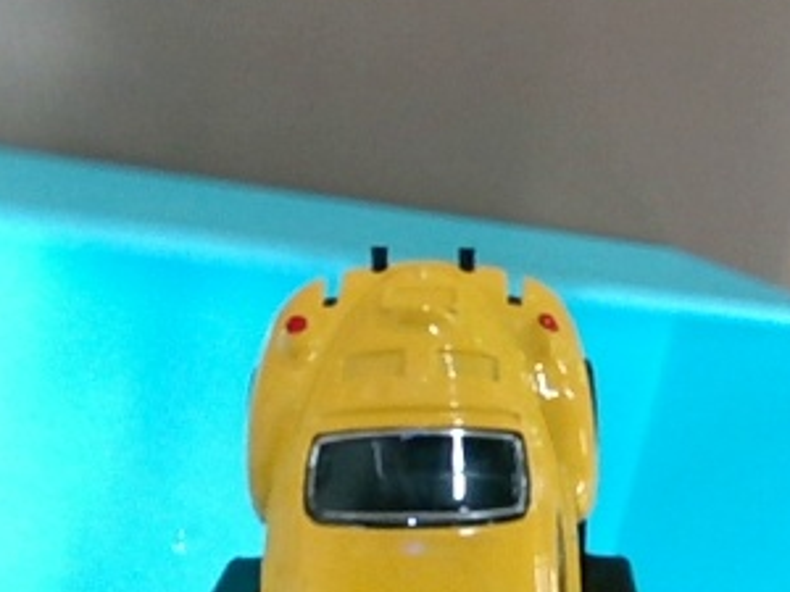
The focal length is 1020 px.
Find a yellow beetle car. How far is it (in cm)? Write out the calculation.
Pixel: (420, 422)
Edges: (267, 548), (580, 548)
Size in pixels = 580 - 267 = 313 px
Physical size ~ 4.0 cm
Distance from the camera = focal length * physical size / size in pixels = 1020 * 4.0 / 313 = 13.0 cm
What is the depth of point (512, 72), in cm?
30.6
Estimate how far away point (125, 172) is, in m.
0.265
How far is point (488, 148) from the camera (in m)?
0.309
